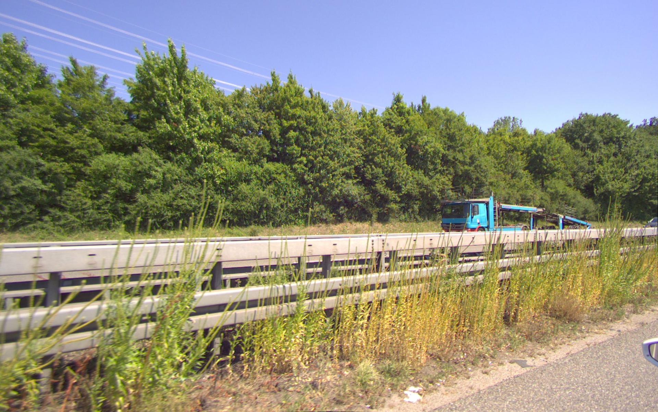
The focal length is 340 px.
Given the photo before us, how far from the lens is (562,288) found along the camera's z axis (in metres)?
5.25

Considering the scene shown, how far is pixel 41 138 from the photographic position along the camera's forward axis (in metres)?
19.9

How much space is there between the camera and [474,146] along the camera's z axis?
133 ft

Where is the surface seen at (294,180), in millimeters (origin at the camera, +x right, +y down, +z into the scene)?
(-3193, -2302, 28953)

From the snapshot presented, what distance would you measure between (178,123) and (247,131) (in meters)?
6.42

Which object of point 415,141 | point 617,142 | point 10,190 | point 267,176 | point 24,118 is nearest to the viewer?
point 10,190

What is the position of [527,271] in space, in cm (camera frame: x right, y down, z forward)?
(274, 85, 473)

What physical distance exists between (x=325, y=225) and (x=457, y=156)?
18769 mm

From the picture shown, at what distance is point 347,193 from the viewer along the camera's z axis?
31095mm

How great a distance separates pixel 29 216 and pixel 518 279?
84.5 feet

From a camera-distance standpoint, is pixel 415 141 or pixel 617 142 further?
pixel 617 142

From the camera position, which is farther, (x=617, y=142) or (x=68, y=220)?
(x=617, y=142)

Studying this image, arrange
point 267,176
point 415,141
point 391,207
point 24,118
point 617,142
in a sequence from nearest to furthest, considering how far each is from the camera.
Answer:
point 24,118
point 267,176
point 391,207
point 415,141
point 617,142

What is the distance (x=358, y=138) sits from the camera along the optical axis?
3414 cm

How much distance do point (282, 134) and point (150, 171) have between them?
38.2ft

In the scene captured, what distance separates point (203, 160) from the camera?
26592mm

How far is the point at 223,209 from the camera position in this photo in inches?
1000

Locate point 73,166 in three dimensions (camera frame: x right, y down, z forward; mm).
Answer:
(-16125, -2526, 21089)

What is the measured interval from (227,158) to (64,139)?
10153 millimetres

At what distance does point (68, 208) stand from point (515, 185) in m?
49.5

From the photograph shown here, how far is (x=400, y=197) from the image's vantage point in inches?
1404

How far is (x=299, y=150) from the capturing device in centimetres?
2916

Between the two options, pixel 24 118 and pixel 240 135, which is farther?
pixel 240 135
